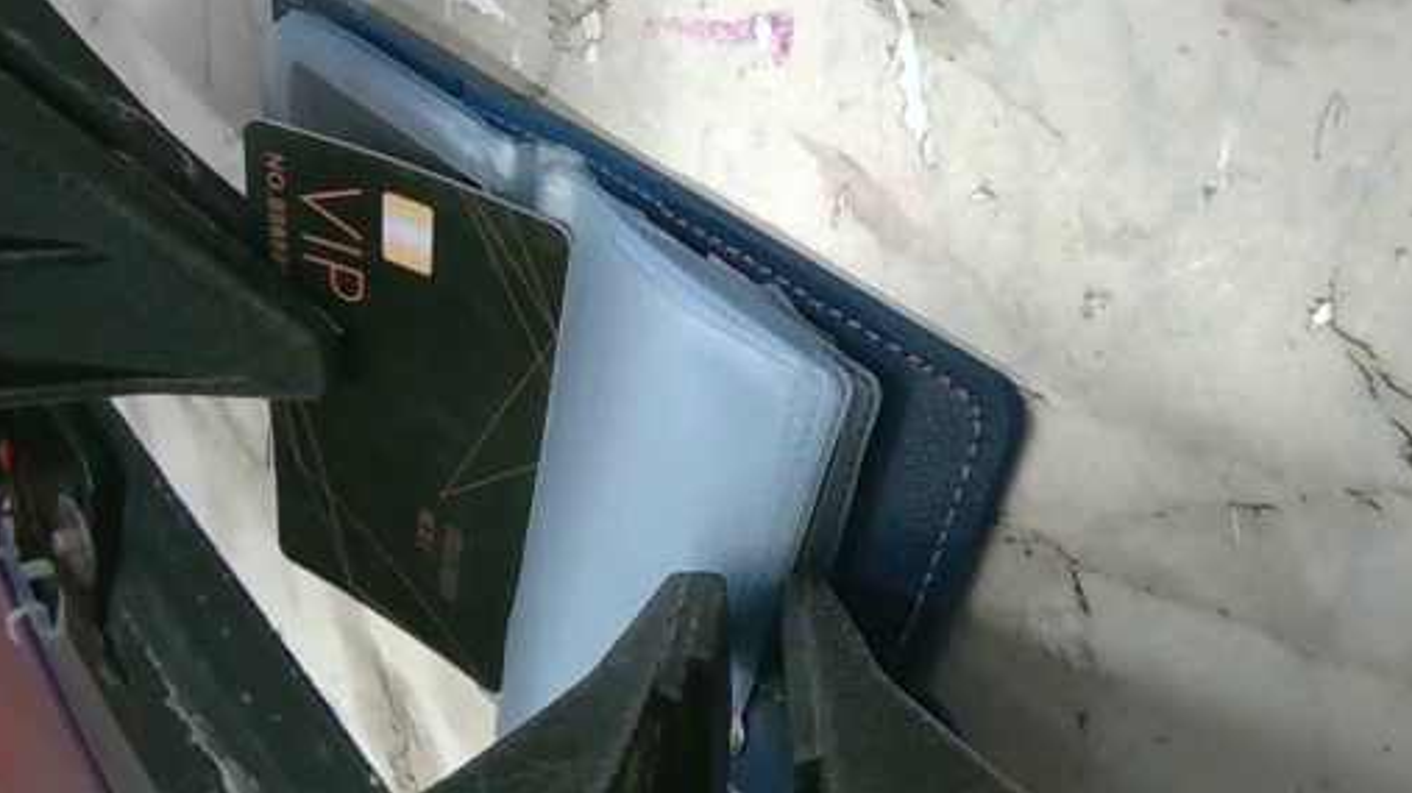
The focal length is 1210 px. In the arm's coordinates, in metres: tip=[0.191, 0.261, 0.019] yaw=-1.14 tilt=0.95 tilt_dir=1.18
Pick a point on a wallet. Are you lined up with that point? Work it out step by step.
Wallet: pixel (756, 385)
Where the gripper would land if it went straight down: (816, 578)
Gap right in the picture ≈ 0.003 m
Gap up in the picture ≈ 0.027 m
Picture right, in the arm's axes = (cos(yaw), sin(yaw)) = (cos(-1.14), sin(-1.14)) = (0.418, -0.909)
Picture up, in the arm's axes = (-sin(yaw), cos(yaw)) = (0.909, 0.418)
Move = gap right * picture right + gap up * picture up = 0.003 * (0.418, -0.909) + 0.027 * (0.909, 0.418) = (0.026, 0.009) m
Target = tip + move = (0.191, 0.261) + (0.026, 0.009) = (0.217, 0.270) m
Distance to move = sqrt(0.026^2 + 0.009^2) = 0.028 m
Lined up (within 0.02 m)? 0.028 >= 0.02, so no
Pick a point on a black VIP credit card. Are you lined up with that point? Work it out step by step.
Black VIP credit card: pixel (413, 257)
Where the gripper would land if it went straight down: (816, 578)
Gap right in the picture ≈ -0.062 m
Gap up in the picture ≈ 0.040 m
Picture right, in the arm's axes = (cos(yaw), sin(yaw)) = (cos(-1.14), sin(-1.14)) = (0.418, -0.909)
Picture up, in the arm's axes = (-sin(yaw), cos(yaw)) = (0.909, 0.418)
Move = gap right * picture right + gap up * picture up = -0.062 * (0.418, -0.909) + 0.040 * (0.909, 0.418) = (0.010, 0.073) m
Target = tip + move = (0.191, 0.261) + (0.010, 0.073) = (0.201, 0.334) m
Distance to move = sqrt(0.010^2 + 0.073^2) = 0.074 m
Lined up (within 0.02 m)? 0.074 >= 0.02, so no
